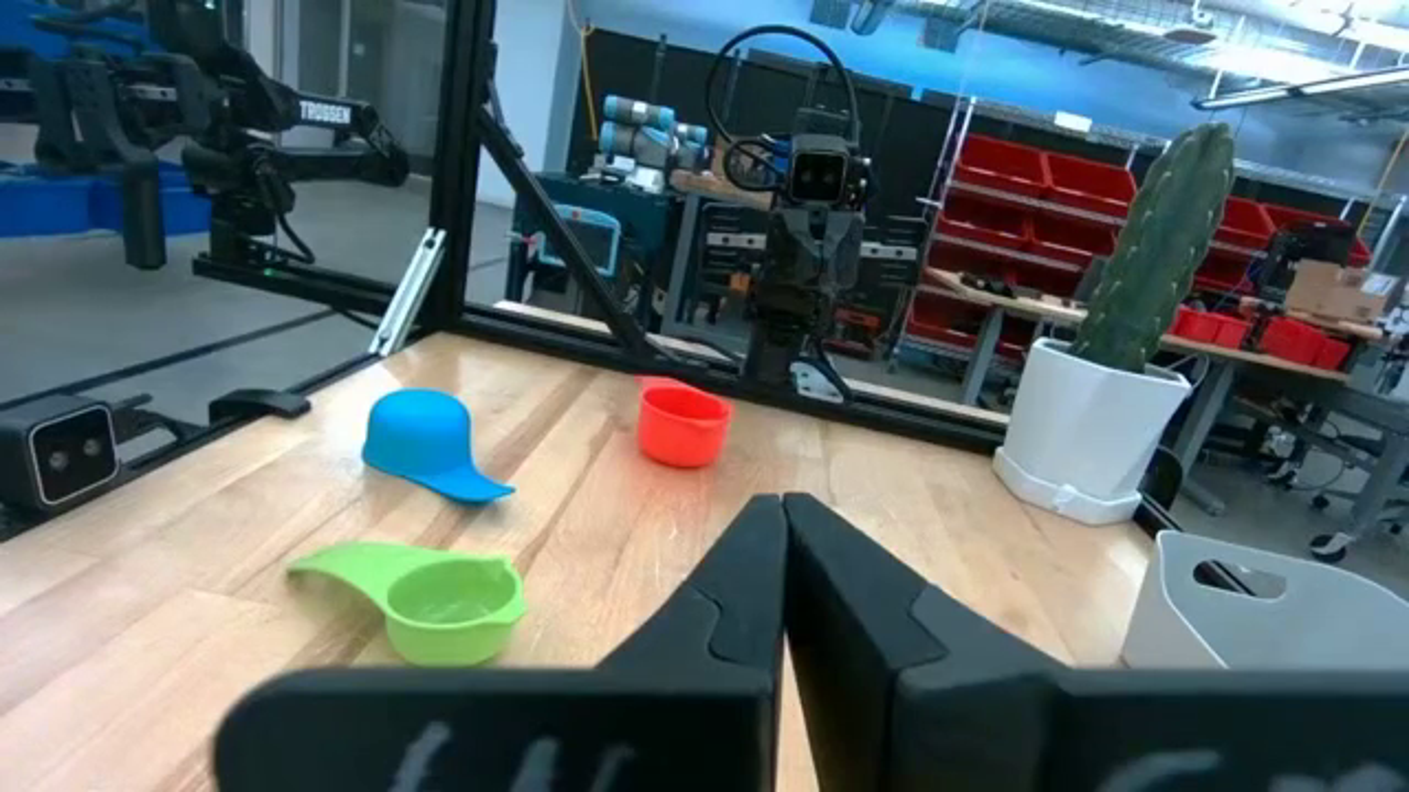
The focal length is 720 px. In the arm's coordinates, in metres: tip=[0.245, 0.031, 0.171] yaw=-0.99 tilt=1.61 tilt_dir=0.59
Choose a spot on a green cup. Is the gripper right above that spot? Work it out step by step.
Green cup: pixel (448, 595)
Spot straight below the gripper: below the picture
Gap right in the picture ≈ -0.106 m
Gap up in the picture ≈ 0.195 m
Picture right, in the arm's axes = (cos(yaw), sin(yaw)) = (cos(-0.99), sin(-0.99)) = (0.549, -0.836)
Picture up, in the arm's axes = (-sin(yaw), cos(yaw)) = (0.836, 0.549)
Move = gap right × picture right + gap up × picture up = -0.106 × (0.549, -0.836) + 0.195 × (0.836, 0.549) = (0.105, 0.196) m
Target = tip + move = (0.245, 0.031) + (0.105, 0.196) = (0.350, 0.227) m
Length of the move = √(0.105² + 0.196²) = 0.222 m
Lined up (within 0.02 m)? 0.222 ≥ 0.02, so no
